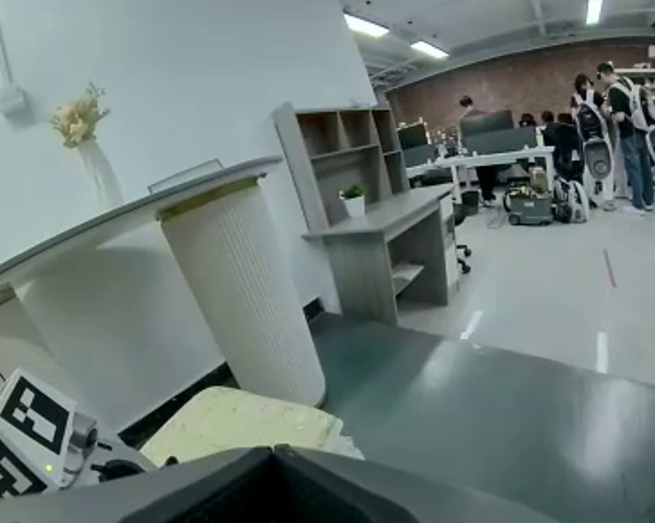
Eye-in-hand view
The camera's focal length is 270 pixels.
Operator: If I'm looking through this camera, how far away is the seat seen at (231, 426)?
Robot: 29.9 cm.
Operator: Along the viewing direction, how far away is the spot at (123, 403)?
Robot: 74.0 cm.
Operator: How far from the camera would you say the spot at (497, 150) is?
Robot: 306.4 cm.
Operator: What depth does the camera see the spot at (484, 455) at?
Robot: 54.7 cm.
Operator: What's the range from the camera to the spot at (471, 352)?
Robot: 91.2 cm.
